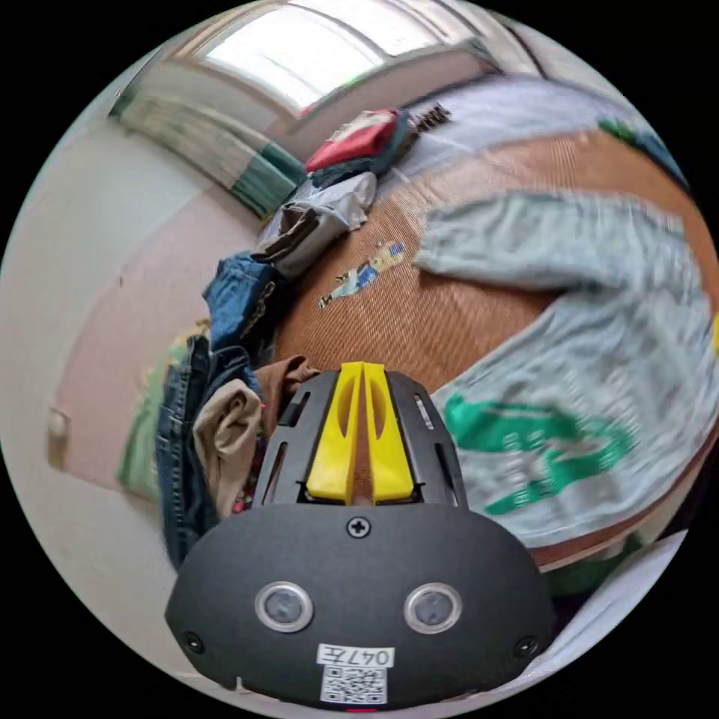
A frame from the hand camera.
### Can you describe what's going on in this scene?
A black gripper with yellow fingers is held over a brown, finely striped surface that looks like a bed mat. One light garment is spread out on the right, while jeans and other clothes are piled along the left and far edge. A bright window lights the room from behind.

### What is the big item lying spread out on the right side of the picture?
It is a pale grey-blue garment with a green print on it.

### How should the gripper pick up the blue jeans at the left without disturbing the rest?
Pinch a loose fold of the denim and lift slowly, so the clothes bunched up beside it aren't dragged along.

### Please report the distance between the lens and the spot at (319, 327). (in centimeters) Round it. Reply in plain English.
43 cm, roughly.

